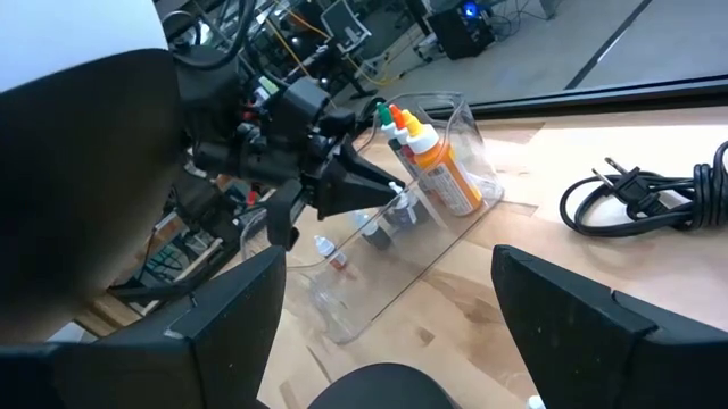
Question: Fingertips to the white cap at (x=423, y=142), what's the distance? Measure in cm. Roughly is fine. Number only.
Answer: 27

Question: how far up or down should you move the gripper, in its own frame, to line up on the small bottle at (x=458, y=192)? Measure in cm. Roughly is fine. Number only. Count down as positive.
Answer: 6

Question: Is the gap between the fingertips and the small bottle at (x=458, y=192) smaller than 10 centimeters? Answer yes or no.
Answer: no

